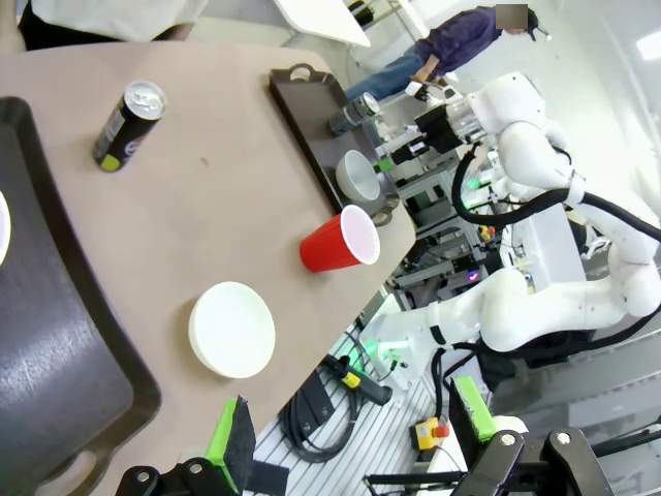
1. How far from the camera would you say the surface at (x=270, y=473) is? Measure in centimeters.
~57.7 cm.
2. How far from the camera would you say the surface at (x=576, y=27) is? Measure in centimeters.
~244.3 cm.
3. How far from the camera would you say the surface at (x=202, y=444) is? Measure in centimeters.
~37.8 cm.
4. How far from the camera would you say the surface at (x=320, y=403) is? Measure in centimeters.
~72.2 cm.
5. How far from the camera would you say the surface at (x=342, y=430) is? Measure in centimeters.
~76.2 cm.
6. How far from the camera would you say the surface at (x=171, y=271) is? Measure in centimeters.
~42.7 cm.
